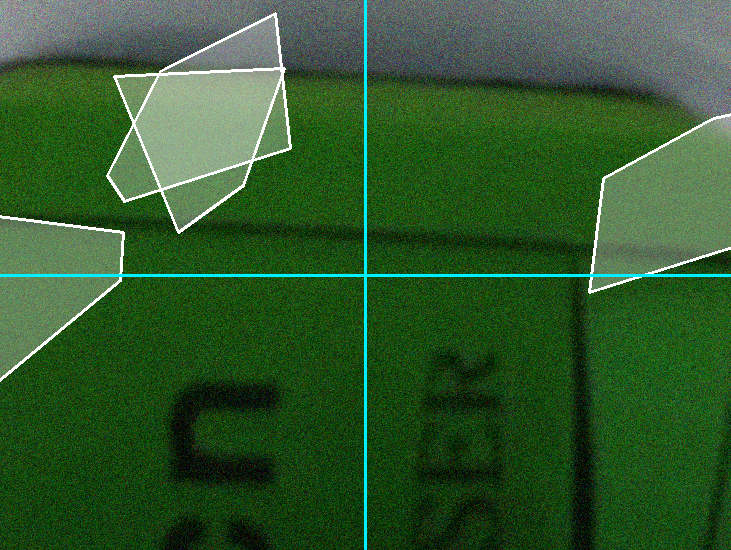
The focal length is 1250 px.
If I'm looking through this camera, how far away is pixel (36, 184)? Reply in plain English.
The depth is 0.076 m.
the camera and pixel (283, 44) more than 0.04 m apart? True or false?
True
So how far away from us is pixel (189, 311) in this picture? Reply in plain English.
Close to 0.079 m.
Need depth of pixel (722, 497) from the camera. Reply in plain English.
Approximately 0.085 m.
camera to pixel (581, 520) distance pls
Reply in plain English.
Approximately 0.084 m.
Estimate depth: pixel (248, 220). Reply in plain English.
I'd estimate 0.078 m.
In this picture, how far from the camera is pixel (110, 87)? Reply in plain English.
That's 0.078 m.
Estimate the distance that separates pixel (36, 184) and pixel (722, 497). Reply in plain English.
Looks like 0.049 m.
